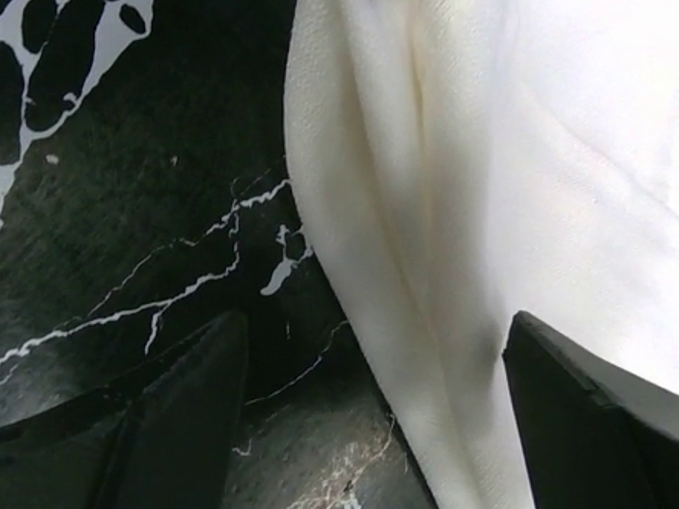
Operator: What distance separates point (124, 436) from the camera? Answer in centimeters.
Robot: roughly 8.1 centimeters
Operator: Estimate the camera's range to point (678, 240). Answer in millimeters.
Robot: roughly 194 millimeters
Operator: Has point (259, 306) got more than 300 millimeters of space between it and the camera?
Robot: no
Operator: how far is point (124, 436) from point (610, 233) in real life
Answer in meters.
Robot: roughly 0.157 meters
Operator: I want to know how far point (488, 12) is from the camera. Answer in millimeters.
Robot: roughly 124 millimeters
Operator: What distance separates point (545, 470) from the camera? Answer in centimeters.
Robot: roughly 10.9 centimeters
